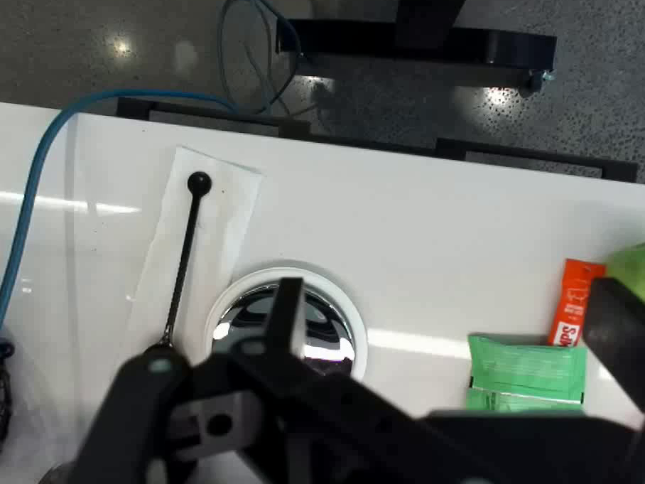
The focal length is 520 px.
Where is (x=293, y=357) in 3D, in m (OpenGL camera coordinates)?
(-0.006, -0.025, -0.115)

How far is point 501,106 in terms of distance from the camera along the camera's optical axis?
1.248 meters

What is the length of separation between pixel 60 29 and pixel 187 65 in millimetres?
338

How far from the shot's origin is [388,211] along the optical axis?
466 millimetres

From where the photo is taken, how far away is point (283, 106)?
1.301 meters

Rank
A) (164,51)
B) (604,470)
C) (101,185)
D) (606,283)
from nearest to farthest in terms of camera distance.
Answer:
(604,470) → (606,283) → (101,185) → (164,51)

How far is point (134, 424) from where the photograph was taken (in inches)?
3.62

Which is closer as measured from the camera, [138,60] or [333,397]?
[333,397]

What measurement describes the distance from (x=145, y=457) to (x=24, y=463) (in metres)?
0.556

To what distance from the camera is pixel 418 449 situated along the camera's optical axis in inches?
3.00

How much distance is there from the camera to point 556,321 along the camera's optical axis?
0.451 m

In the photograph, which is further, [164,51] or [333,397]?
[164,51]

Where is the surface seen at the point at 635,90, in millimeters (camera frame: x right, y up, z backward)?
(742, 359, -1209)

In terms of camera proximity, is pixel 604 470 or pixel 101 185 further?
pixel 101 185

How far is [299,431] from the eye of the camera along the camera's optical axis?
0.303 feet

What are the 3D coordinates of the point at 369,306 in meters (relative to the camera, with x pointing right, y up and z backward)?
(0.044, -0.060, -0.478)

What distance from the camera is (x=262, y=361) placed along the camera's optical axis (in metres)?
0.112

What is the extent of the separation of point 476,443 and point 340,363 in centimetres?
38.5

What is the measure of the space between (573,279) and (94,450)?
443mm

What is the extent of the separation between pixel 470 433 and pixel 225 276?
41.4 centimetres

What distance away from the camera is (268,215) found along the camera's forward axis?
0.478 m

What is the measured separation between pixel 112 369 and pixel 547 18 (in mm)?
1206

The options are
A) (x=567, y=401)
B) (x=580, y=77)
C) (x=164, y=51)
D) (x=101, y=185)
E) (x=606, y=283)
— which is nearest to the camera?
(x=606, y=283)
